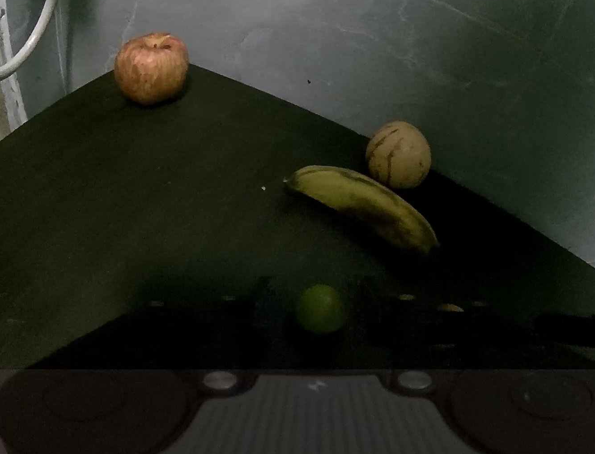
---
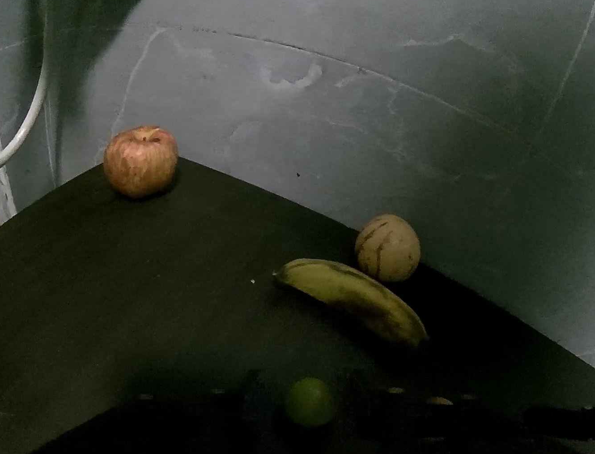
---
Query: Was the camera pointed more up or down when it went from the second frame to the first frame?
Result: down
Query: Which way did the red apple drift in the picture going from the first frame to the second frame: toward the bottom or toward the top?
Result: toward the bottom
